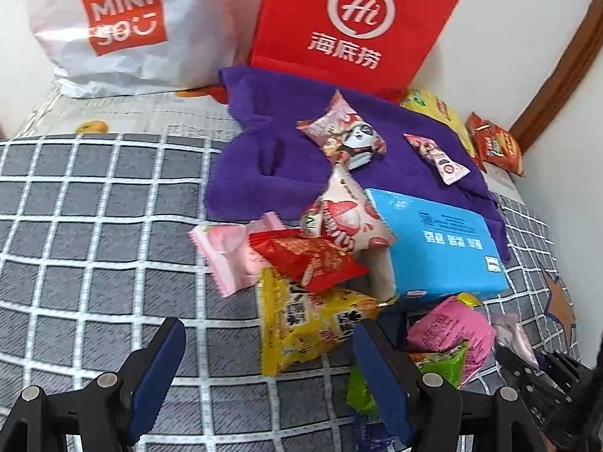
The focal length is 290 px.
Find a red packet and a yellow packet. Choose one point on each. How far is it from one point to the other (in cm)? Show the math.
Red packet: pixel (307, 260), depth ≈ 16.7 cm
Yellow packet: pixel (303, 321), depth ≈ 16.3 cm
Gap across the image ≈ 3.5 cm
Depth gap = 16.7 − 16.3 = 0.4 cm
Straight-line distance = √(gap across the image² + depth gap²) = √(3.5² + 0.4²) = 3.5 cm
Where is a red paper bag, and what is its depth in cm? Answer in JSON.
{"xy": [354, 8], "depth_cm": 24.3}
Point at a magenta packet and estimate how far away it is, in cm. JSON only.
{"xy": [452, 335], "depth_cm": 16.0}
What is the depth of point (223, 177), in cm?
21.1
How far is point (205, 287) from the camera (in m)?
0.20
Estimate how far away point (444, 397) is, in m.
0.06
